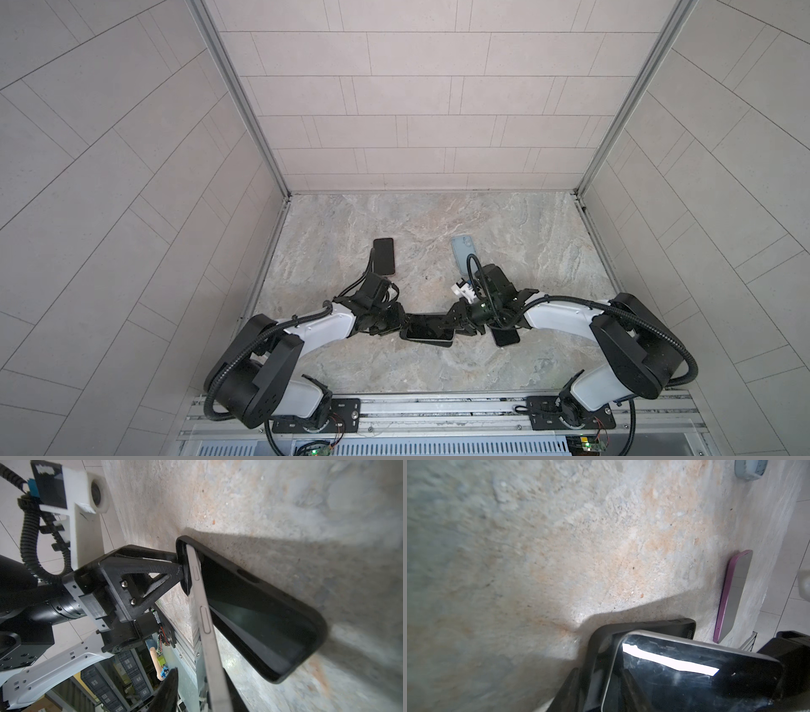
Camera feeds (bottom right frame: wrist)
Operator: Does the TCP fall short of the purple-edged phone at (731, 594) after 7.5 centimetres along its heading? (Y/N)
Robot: Y
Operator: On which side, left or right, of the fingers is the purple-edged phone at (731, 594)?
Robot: Right, that's it.
